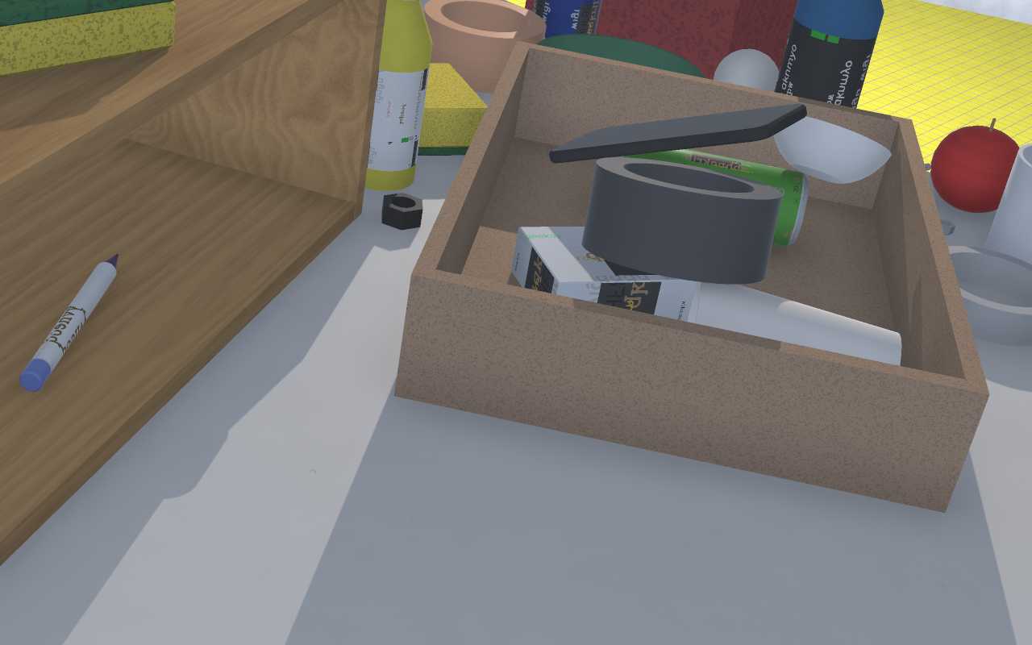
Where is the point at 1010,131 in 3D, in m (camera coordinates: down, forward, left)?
(-0.438, 3.377, -1.137)

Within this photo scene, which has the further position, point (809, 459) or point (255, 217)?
point (255, 217)

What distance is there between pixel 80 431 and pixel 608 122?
1.771 feet

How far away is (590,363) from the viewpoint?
76.6cm

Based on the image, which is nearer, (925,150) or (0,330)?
(0,330)

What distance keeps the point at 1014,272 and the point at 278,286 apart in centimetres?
51.1

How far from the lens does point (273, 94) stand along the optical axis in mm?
944

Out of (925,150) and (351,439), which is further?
(925,150)

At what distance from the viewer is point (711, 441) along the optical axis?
77.8 cm

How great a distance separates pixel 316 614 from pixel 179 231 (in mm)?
334

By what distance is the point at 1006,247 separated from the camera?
1047 millimetres

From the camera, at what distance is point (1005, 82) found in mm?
3703

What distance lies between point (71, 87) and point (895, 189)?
617mm

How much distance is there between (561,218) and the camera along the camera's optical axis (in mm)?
1014

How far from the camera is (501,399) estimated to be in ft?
2.571

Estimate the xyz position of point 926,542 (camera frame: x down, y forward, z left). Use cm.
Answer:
(11.3, 75.3, -21.1)

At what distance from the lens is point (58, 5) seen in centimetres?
63.5
